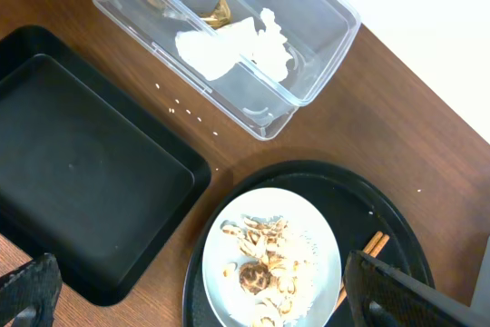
Prompt: Is the shallow black tray at (42, 148) left or right of the gripper, and by how much (cm)?
Response: left 18.2 cm

Prompt: What's the lateral misalignment of the bowl at (268, 203) relative to the jaws (cm)?
Response: right 8.1 cm

Prompt: Distance from the jaw tips to the bowl at (268, 203) along the approach axis (cm)?
Response: ~24.4 cm

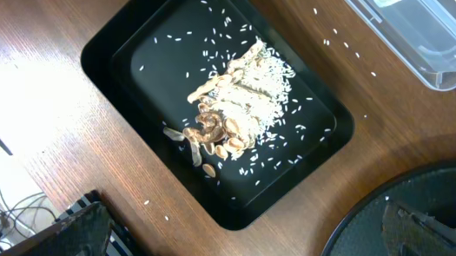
Prompt: Is the shallow black tray at (136, 68) left or right of the gripper, and by how much (cm)?
Response: left 13.7 cm

Prompt: Distance from the jaw tips to the shallow black tray at (136, 68) along the approach axis (cm)?
Response: ~26.8 cm

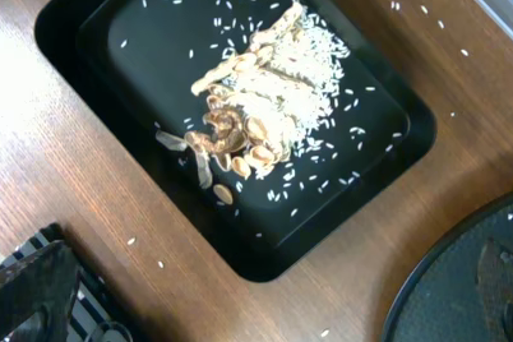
Prompt: Is the shallow black tray at (116, 44) left or right of the gripper, and by how much (cm)?
Response: left 13.7 cm

Prompt: Distance from the jaw tips to the shallow black tray at (116, 44) along the approach axis (cm)?
Response: ~26.8 cm

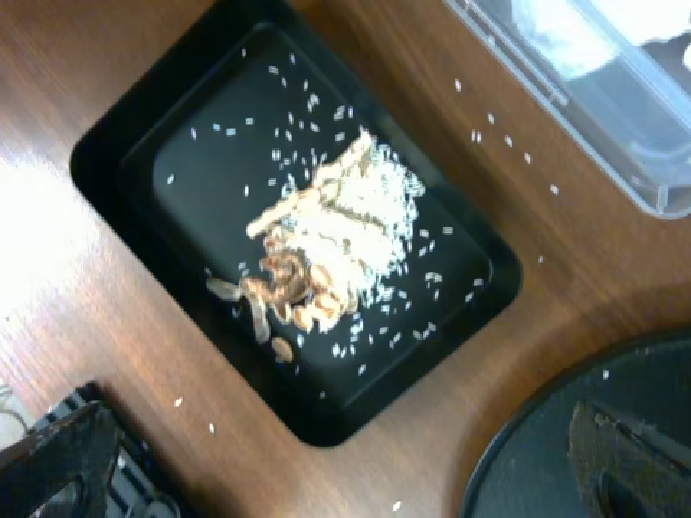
Prompt: Is the shallow black tray at (161, 179) left or right of the gripper, and by how much (cm)?
Response: left 13.7 cm

Prompt: Distance from the jaw tips to the shallow black tray at (161, 179) along the approach axis (cm)?
Response: ~26.8 cm

